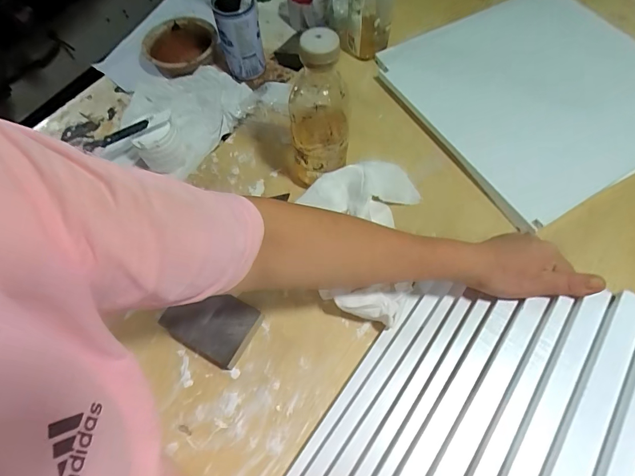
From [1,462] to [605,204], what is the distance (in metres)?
0.629

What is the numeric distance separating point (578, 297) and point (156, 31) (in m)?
0.827

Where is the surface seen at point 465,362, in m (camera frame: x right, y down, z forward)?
(0.144, 0.121, 0.375)

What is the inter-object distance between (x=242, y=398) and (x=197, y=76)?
0.571 metres

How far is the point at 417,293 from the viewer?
0.460m

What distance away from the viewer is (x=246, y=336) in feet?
1.448

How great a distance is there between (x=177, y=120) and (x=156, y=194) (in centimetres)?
46.1

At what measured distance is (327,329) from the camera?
464 mm

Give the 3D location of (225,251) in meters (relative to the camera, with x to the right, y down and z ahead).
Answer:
(-0.067, 0.010, 0.283)

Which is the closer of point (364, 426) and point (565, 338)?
point (565, 338)

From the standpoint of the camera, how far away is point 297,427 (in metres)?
0.415

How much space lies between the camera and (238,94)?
67.6cm

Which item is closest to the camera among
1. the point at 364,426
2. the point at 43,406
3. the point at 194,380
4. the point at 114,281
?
the point at 43,406

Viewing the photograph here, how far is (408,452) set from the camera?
0.345m

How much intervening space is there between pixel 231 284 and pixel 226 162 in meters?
0.348

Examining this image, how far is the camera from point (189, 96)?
67.9 centimetres

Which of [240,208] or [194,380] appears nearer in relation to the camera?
[240,208]

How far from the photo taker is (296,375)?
1.455ft

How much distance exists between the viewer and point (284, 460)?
1.314ft

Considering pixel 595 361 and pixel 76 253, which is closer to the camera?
pixel 76 253

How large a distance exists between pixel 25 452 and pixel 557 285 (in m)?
0.412

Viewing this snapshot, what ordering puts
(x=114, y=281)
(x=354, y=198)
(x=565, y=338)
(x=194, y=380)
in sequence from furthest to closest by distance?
(x=354, y=198) > (x=194, y=380) > (x=565, y=338) > (x=114, y=281)

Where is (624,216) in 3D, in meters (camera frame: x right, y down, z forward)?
(0.401, -0.028, 0.505)
